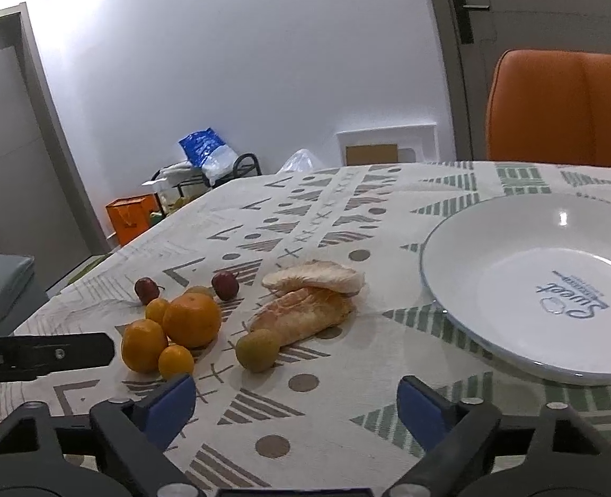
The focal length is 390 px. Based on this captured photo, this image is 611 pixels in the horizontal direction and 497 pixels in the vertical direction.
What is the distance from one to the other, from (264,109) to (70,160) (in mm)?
1527

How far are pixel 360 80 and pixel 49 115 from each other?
2.076 metres

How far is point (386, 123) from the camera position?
5.607 ft

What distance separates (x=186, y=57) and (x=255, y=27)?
0.453 meters

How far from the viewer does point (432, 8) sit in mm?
1363

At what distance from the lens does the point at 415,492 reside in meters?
0.053

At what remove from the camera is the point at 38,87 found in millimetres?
2118

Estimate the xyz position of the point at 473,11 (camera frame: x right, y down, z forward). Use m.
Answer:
(0.681, -0.979, 1.296)

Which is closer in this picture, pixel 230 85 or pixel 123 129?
pixel 230 85

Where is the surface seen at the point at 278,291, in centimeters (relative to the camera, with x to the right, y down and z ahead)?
(-2.2, 3.6, 32.5)

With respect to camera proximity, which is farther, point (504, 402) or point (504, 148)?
point (504, 148)

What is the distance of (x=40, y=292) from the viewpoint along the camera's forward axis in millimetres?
1388

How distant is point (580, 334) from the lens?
0.194 metres

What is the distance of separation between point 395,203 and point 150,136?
7.350 feet

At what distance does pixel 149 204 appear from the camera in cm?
241.6

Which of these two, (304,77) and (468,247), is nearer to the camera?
(468,247)

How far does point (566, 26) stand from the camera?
114.6cm

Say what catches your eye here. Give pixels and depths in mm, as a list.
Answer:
- greenish fruit (258, 351): 237 mm
- plate (458, 232): 280 mm
